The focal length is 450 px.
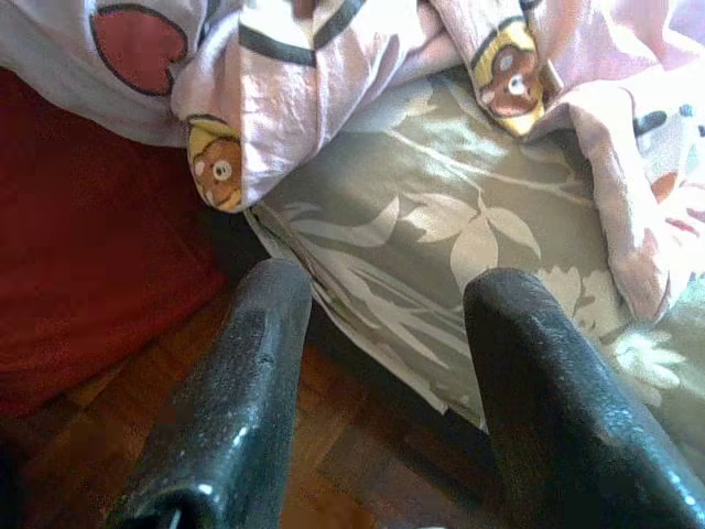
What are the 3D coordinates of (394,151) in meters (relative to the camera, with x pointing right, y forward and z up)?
(0.026, 0.299, 0.077)

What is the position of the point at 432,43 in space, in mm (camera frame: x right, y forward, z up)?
(48, 283, 142)

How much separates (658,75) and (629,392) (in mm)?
302

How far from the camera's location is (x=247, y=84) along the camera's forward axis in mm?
245

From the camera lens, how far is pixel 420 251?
305mm

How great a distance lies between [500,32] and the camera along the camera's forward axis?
0.916ft

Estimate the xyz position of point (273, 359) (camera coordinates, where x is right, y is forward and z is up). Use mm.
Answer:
(-12, 65, -14)

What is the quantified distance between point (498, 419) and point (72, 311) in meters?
0.554

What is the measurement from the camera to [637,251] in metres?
0.245

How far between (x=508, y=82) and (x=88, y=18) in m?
0.274

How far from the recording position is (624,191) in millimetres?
242

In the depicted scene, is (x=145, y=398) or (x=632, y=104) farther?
(x=145, y=398)

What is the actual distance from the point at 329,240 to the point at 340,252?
13 millimetres

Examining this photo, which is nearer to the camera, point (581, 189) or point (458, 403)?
point (581, 189)

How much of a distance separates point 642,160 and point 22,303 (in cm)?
55.7

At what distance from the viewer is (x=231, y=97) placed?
25.7cm

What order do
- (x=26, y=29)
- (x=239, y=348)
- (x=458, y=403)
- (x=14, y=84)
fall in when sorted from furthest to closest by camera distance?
1. (x=458, y=403)
2. (x=14, y=84)
3. (x=26, y=29)
4. (x=239, y=348)

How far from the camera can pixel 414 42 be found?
273 millimetres

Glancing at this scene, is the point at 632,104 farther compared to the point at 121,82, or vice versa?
the point at 121,82

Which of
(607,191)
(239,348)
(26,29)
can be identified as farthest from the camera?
(26,29)

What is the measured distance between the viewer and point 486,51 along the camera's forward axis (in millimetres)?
282

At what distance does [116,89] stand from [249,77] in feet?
0.470

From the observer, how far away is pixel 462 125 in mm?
298
